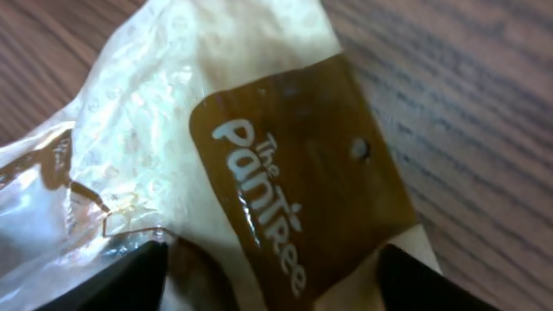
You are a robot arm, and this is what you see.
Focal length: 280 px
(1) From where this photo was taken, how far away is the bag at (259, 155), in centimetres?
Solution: 7.8 cm.
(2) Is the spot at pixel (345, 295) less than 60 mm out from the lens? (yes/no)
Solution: No.
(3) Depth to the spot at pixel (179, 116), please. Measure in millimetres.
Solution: 84 mm.
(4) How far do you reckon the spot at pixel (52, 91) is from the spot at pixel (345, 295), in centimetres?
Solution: 14.1 cm.
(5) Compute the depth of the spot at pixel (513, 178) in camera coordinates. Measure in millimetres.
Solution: 96 mm.
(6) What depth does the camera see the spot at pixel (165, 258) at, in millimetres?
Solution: 95 mm.
